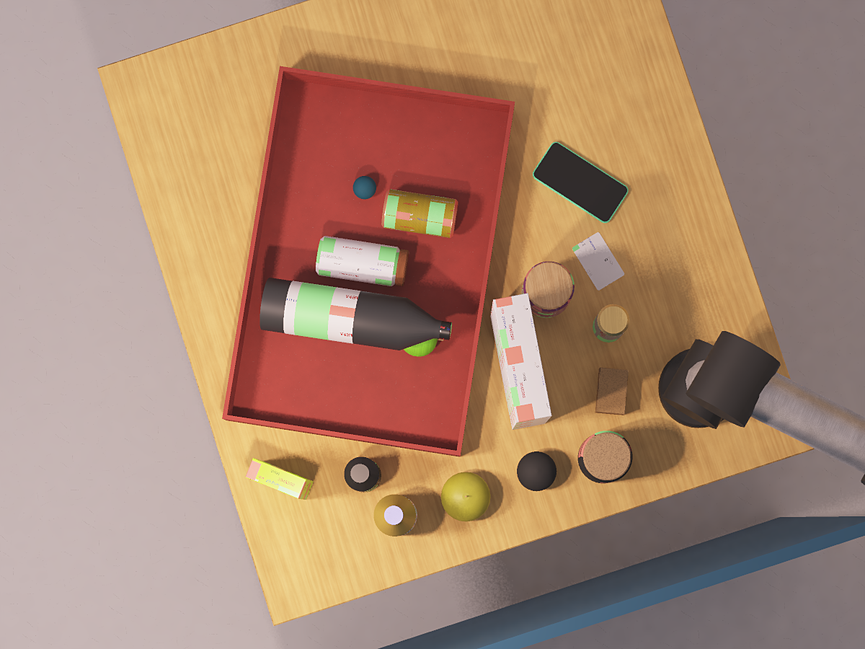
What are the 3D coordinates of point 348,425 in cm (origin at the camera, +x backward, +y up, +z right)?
(-377.7, -17.1, -14.2)

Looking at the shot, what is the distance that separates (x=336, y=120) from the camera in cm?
382.3

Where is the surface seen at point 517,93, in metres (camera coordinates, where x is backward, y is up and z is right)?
(-3.827, 0.395, 0.146)

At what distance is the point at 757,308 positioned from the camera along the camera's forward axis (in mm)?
3789

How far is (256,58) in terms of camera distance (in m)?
3.837

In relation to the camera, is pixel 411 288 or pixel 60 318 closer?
pixel 411 288

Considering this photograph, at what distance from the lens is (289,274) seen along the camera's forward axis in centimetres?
380.1

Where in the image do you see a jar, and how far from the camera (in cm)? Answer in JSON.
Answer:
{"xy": [548, 288], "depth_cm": 366.6}

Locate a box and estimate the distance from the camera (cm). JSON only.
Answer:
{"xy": [611, 391], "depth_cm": 374.3}

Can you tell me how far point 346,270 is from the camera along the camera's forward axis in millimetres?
3740

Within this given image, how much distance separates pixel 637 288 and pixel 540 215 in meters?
0.206

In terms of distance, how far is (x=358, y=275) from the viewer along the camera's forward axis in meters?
3.745

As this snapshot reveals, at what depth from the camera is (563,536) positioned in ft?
14.798

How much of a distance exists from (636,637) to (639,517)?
0.786 ft

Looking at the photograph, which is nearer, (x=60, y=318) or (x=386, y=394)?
(x=386, y=394)

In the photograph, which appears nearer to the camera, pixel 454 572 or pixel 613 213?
pixel 613 213

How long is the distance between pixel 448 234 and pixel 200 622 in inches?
46.14

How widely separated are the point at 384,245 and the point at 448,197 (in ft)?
0.481

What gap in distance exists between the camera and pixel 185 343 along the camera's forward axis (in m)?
3.796
